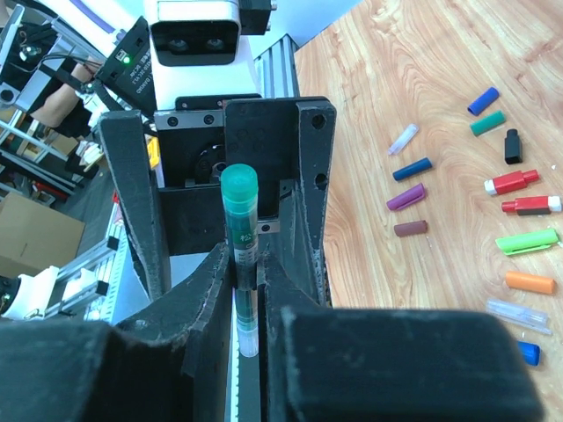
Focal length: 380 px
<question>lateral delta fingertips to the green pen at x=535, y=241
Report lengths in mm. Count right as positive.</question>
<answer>226</answer>
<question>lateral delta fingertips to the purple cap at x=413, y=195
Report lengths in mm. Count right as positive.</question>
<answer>166</answer>
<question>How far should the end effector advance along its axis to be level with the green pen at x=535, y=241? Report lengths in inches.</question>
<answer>3.6</answer>
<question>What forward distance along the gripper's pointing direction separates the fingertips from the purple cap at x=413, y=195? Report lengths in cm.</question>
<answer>18.3</answer>
